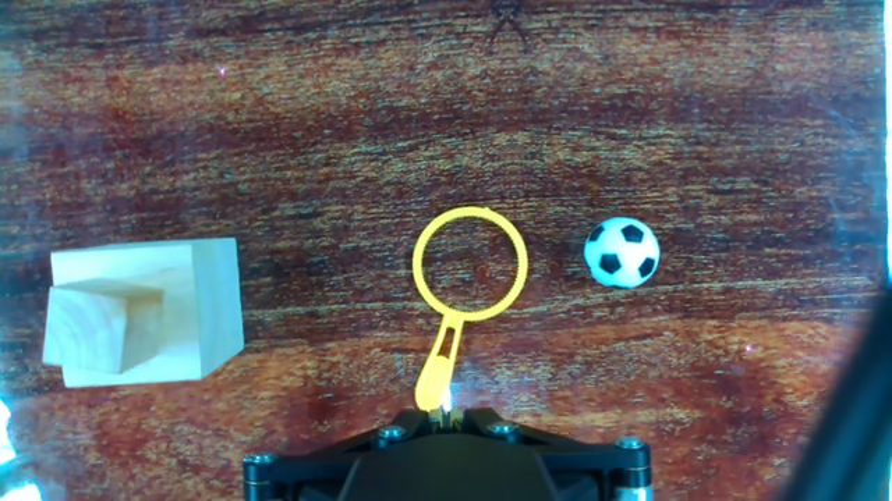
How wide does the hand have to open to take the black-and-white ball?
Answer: 3.4 centimetres.
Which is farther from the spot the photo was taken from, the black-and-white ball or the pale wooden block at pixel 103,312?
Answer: The black-and-white ball.
